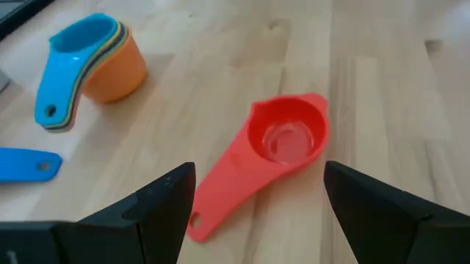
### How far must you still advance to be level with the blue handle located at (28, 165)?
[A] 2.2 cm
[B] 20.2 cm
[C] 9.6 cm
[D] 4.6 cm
[C] 9.6 cm

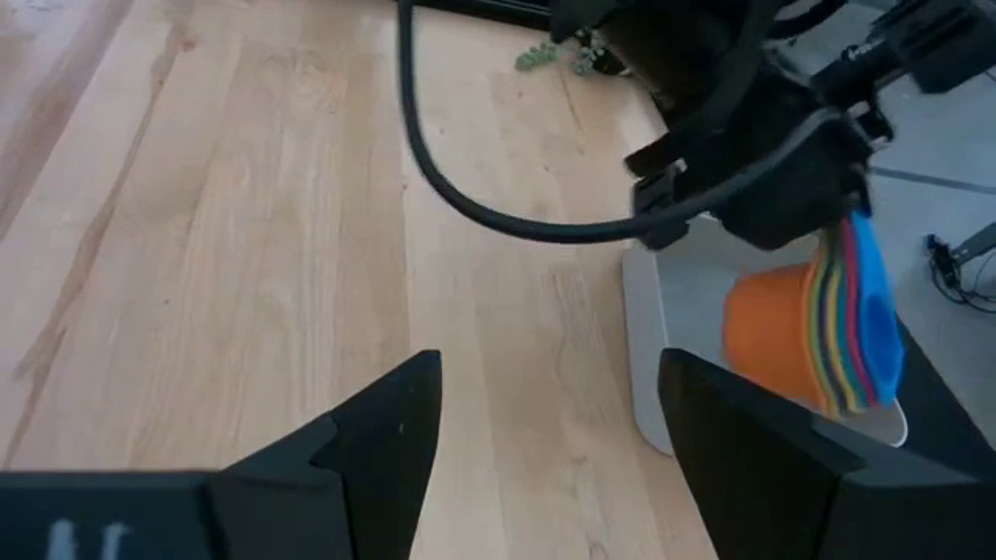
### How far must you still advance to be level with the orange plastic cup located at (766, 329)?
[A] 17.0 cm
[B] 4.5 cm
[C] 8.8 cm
[A] 17.0 cm

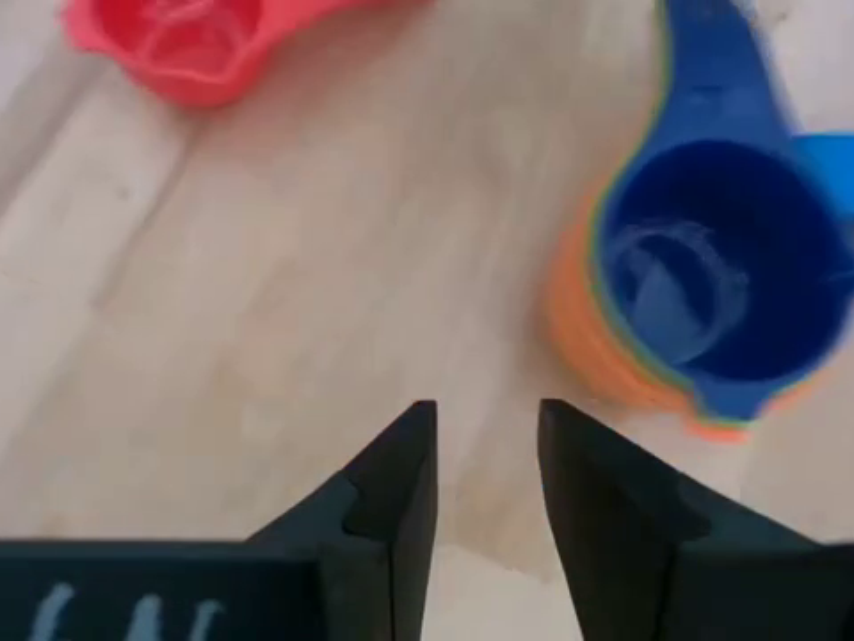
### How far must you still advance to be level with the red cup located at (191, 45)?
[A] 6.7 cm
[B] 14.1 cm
[B] 14.1 cm

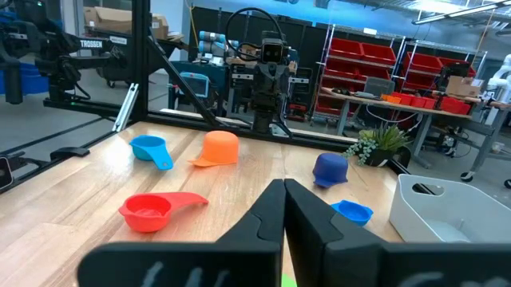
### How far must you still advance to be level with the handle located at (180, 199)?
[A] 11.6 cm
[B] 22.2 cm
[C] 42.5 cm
[B] 22.2 cm

